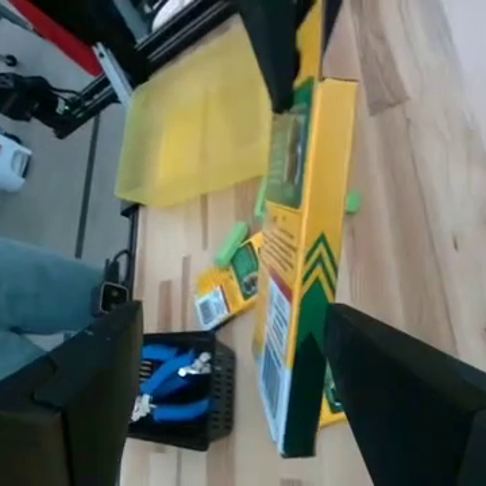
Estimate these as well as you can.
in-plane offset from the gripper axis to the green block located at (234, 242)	36 mm to the right; 122 mm down.
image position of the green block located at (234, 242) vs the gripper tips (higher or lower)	Higher.
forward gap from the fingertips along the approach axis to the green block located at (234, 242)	382 mm.
